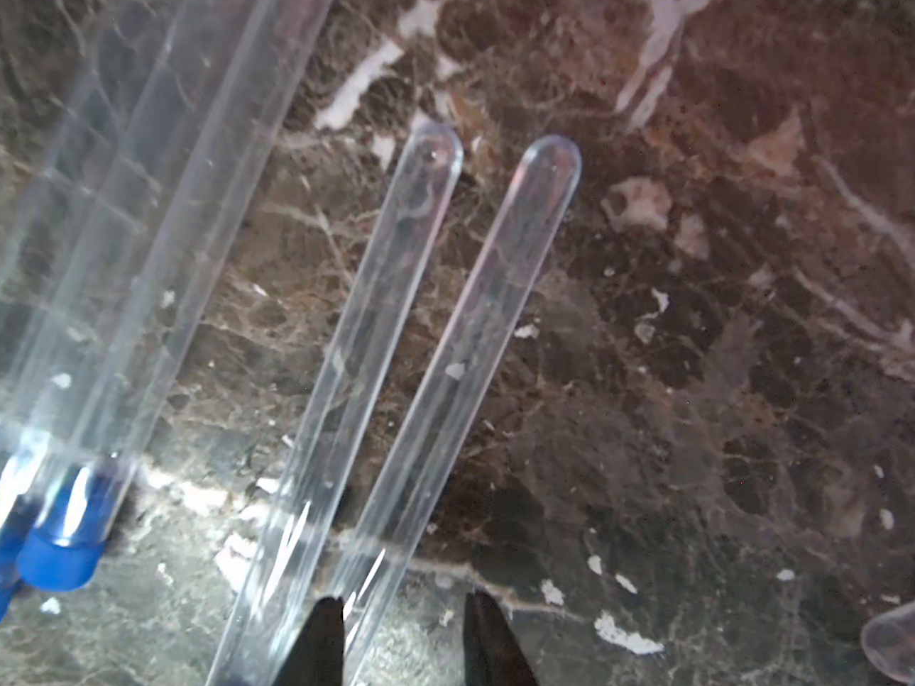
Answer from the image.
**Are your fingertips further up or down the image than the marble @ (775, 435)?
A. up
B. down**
B

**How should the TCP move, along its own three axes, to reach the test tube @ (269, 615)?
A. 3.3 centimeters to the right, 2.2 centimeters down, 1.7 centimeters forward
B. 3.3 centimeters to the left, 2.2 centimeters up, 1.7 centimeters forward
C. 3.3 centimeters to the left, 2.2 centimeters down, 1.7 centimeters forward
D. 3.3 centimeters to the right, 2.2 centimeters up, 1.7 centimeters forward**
C

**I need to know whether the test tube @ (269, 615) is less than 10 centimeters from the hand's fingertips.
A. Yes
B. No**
A

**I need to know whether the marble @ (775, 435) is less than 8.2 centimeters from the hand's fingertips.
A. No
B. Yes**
A

